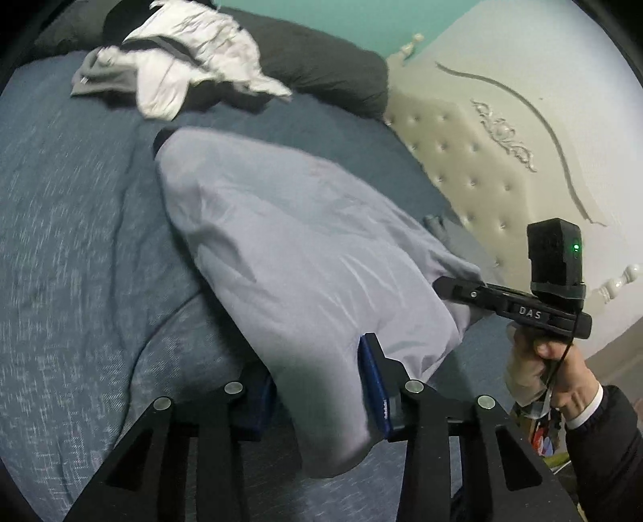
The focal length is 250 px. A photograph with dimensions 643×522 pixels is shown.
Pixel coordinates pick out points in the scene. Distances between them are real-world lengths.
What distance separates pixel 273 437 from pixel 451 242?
55.1 cm

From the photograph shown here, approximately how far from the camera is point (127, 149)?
213 millimetres

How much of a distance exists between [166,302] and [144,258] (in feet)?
0.154

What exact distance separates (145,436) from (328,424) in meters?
0.069

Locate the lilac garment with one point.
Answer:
(306,257)

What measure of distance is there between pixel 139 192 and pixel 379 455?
1.270 feet

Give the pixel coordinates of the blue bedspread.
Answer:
(80, 249)

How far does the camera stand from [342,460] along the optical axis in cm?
8.3

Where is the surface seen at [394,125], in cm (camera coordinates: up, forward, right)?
(68.6, 95.0, 33.4)

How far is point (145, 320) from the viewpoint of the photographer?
16.2 centimetres

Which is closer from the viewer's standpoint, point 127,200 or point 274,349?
point 274,349

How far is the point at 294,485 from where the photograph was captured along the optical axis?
0.514ft

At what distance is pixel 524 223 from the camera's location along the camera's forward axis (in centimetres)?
61.9

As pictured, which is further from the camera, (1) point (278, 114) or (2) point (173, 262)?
(1) point (278, 114)

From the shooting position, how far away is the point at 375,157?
0.707 m

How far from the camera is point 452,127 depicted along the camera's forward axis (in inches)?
29.59

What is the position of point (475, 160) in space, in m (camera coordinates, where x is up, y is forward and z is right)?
(0.430, 0.716, 0.572)

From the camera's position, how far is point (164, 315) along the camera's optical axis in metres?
0.173
